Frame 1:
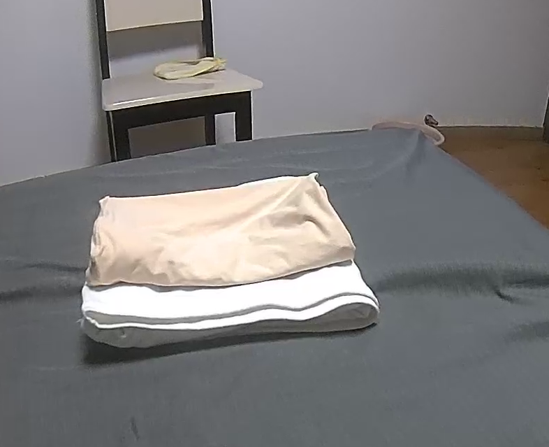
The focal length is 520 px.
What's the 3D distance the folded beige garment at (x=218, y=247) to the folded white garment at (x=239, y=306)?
5 cm
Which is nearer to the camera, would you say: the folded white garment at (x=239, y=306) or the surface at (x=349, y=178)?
The folded white garment at (x=239, y=306)
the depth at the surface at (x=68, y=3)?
155 cm
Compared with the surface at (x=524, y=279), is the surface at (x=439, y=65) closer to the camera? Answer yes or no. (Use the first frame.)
No
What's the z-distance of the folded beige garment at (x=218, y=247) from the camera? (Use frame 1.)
37 cm
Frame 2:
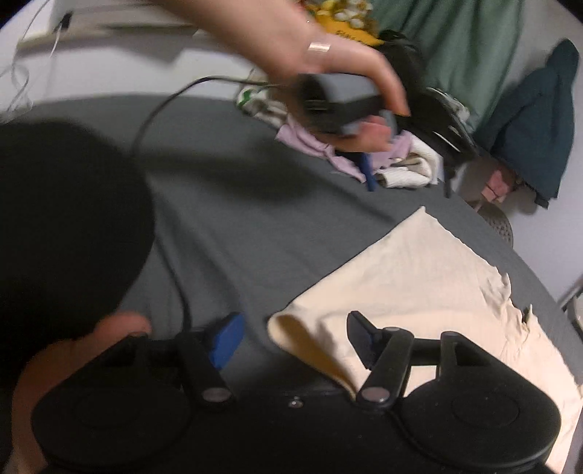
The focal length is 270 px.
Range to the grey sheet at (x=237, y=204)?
25 cm
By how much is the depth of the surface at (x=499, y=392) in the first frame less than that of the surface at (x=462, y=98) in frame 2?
69 cm
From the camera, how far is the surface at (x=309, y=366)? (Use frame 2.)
16 cm
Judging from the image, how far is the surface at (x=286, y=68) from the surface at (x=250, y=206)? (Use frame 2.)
15 cm
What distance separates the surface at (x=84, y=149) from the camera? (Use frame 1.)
180 cm
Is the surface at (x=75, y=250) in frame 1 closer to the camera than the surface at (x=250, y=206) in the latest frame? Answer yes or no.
No
